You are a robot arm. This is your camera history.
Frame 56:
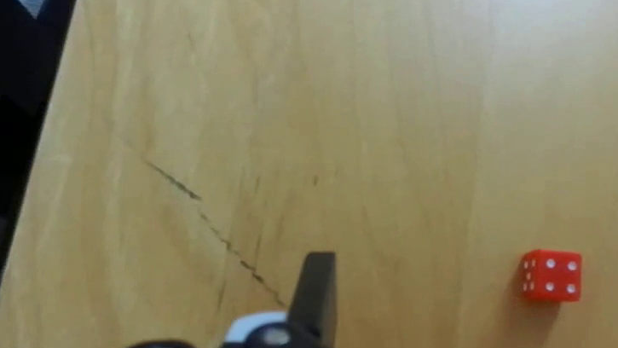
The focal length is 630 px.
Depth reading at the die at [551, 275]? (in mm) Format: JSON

{"estimate_mm": 191}

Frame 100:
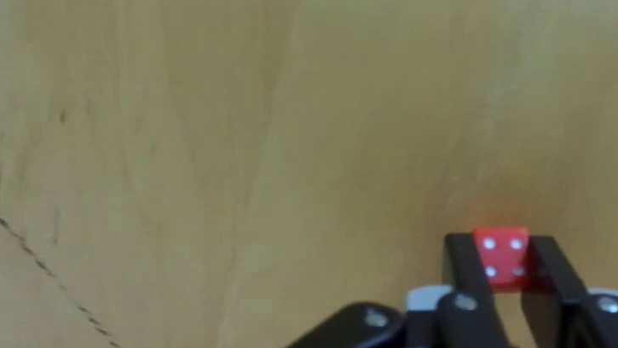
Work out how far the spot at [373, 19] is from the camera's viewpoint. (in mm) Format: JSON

{"estimate_mm": 168}

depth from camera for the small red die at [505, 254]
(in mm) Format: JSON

{"estimate_mm": 157}

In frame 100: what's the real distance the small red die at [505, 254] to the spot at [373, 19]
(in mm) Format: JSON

{"estimate_mm": 71}

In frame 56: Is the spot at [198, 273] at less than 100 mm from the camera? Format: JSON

{"estimate": false}

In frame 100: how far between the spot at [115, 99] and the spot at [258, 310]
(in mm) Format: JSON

{"estimate_mm": 73}

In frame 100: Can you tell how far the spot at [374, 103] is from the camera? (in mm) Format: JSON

{"estimate_mm": 174}

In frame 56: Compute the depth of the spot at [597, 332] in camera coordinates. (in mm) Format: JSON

{"estimate_mm": 200}

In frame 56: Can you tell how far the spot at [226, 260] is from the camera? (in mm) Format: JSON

{"estimate_mm": 207}

